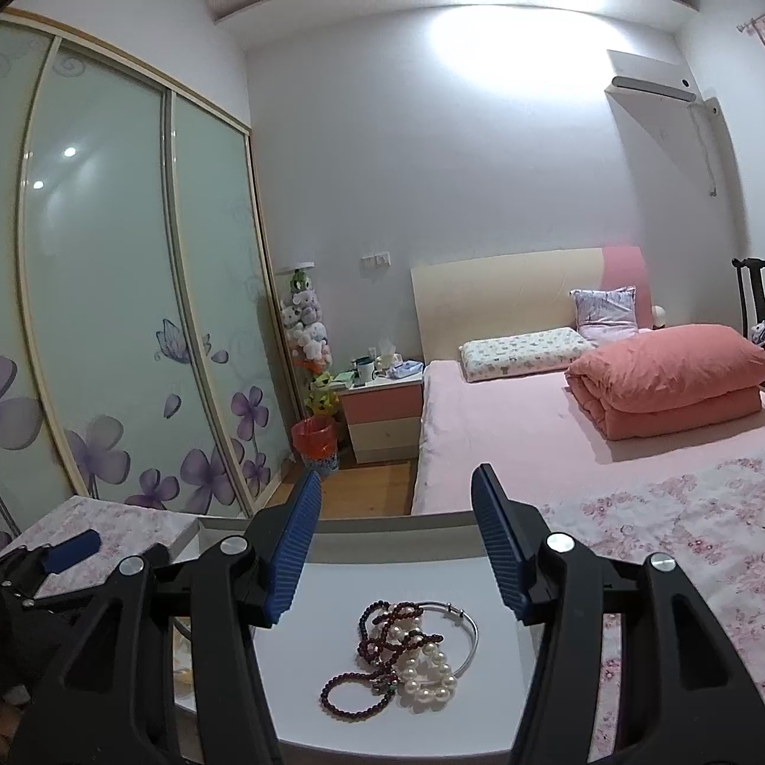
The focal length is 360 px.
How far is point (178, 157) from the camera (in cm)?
123.2
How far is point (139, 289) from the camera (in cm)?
109.2
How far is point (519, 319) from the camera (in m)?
1.95
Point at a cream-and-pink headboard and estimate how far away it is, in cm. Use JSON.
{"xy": [499, 296], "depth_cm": 194.5}
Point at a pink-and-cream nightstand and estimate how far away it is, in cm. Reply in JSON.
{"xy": [382, 410], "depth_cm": 191.3}
